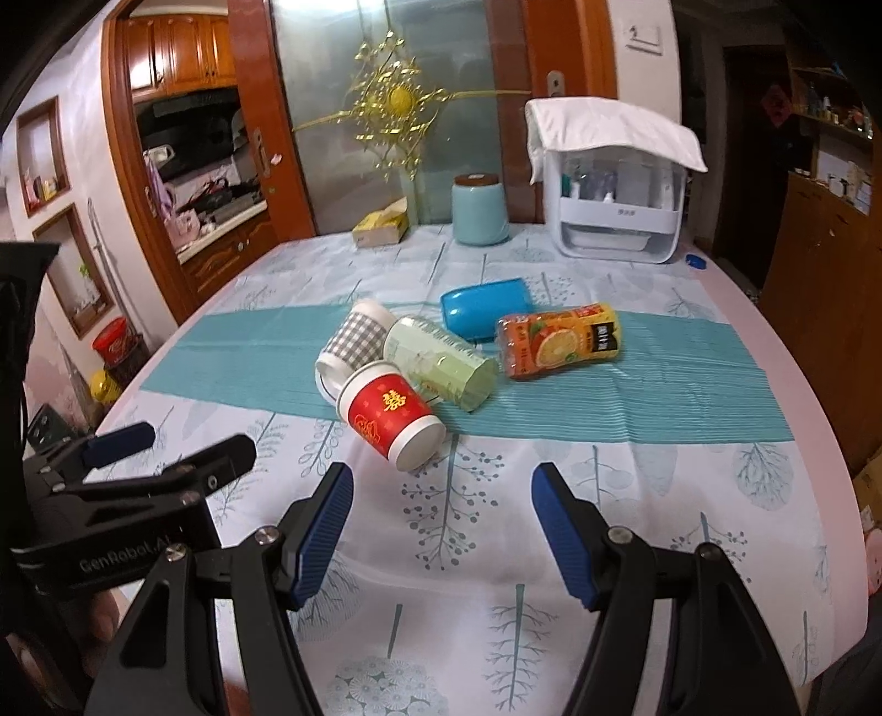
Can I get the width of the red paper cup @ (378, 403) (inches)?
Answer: To fit around the red paper cup @ (378, 403), the fingers should spread 2.2 in.
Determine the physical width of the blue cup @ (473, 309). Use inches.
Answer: The span of the blue cup @ (473, 309) from edge to edge is 2.5 in.
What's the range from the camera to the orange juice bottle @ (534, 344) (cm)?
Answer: Seen from the camera, the orange juice bottle @ (534, 344) lies at a depth of 31.0 cm.
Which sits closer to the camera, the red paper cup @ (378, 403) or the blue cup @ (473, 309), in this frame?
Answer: Of the red paper cup @ (378, 403) and the blue cup @ (473, 309), the camera is closer to the red paper cup.
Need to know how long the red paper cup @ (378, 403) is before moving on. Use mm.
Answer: From one end to the other, the red paper cup @ (378, 403) is roughly 95 mm.
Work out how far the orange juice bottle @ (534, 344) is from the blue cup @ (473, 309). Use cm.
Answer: Measured in 3D, the distance from the orange juice bottle @ (534, 344) to the blue cup @ (473, 309) is 9.0 cm.
